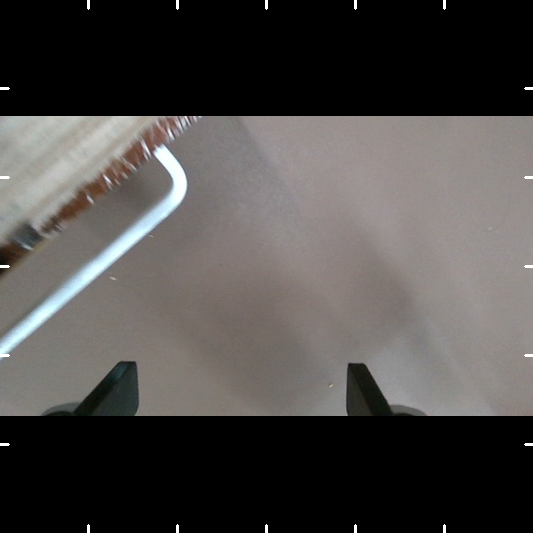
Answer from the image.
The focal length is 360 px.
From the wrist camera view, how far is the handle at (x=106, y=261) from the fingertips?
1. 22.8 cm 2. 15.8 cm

1. 22.8 cm

